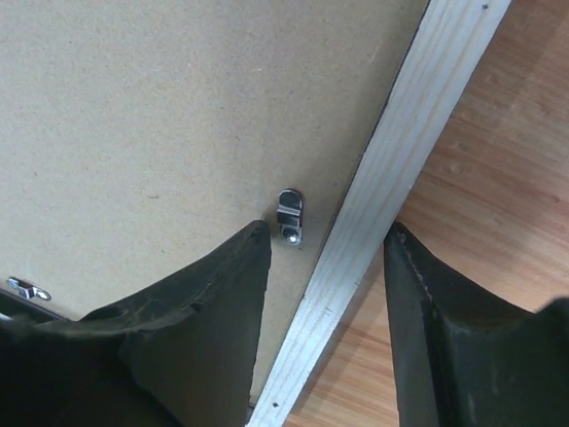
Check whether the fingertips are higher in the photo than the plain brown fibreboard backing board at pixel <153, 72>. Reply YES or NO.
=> NO.
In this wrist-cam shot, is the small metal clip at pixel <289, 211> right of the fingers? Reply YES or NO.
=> NO.
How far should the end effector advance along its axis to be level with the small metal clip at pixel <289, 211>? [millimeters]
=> Around 10 mm.
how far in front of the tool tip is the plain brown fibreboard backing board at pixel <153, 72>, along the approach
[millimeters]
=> Around 35 mm.
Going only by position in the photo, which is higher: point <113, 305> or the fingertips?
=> The fingertips.
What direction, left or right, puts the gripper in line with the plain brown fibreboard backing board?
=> Left.
